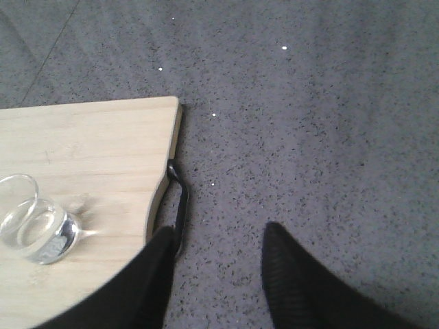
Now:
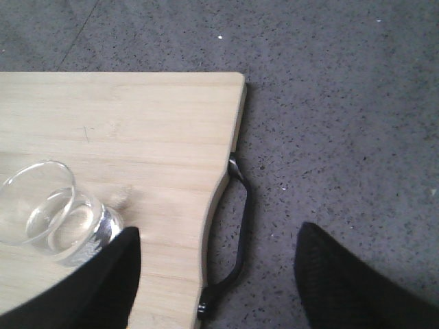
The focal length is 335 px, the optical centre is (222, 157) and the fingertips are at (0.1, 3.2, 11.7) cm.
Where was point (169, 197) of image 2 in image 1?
[119, 199]
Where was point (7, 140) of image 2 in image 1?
out of view
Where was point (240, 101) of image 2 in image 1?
[175, 119]
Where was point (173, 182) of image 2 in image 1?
[122, 187]
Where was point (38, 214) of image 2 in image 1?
[11, 218]
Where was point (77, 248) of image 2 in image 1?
[43, 244]
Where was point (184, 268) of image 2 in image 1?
[132, 251]
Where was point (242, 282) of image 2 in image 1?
[180, 258]
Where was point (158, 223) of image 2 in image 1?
[110, 220]
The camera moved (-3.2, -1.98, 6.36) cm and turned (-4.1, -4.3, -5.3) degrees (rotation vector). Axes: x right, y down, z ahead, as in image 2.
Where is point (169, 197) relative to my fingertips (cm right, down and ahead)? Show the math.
Same point in image 1: (119, 199)
Lens distortion: small
Corrected for the turn = (119, 199) rotated by (4.1, 4.3, 5.3) degrees = (144, 166)
Shift in y = 166 − 197 = -31 px
Pixels from centre = 166 − 157 = 9 px
Depth = (focal length × move down − pixels from centre × move ahead) / shift = (335 × (-1.98) − 9 × 6.36) / (-31) = (-663.3 − 57.24) / (-31) = -720.54 / (-31) = 23.2 cm
Right of the camera = (x − centre x) × depth / focal length = (169 − 222) × 23.2 / 335 = -3.7 cm
Down from the camera = (y − centre y) × depth / focal length = (197 − 157) × 23.2 / 335 = 2.8 cm
Offset = (right, down, depth) − fingertips = (-3.7, 2.8, 23.2) − (0.1, 3.2, 11.7) = (-3.8, -0.4, 11.5) cm
Would the fingertips close on that exact spot? no
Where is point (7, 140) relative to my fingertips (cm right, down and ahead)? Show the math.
Same point in image 1: out of view, so can't triangulate
Estimated depth ≈ 29.5 cm
Right of the camera ≈ -18.7 cm
Down from the camera ≈ -1.5 cm
Offset = (right, down, depth) − fingertips = (-18.7, -1.5, 29.5) − (0.1, 3.2, 11.7) = (-18.8, -4.7, 17.8) cm
Would the fingertips close on that exact spot? no
